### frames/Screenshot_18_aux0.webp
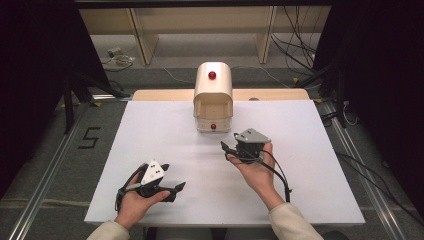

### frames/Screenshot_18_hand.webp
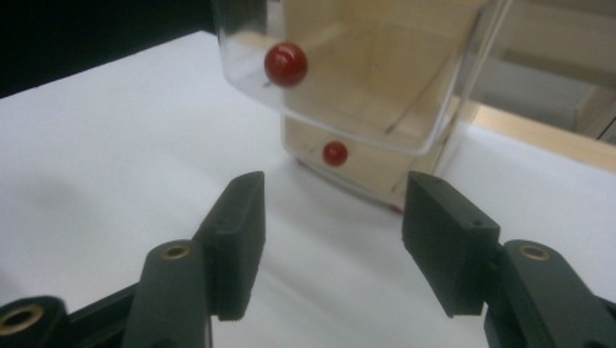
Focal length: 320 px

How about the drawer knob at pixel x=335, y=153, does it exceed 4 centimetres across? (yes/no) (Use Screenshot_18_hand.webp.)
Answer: no
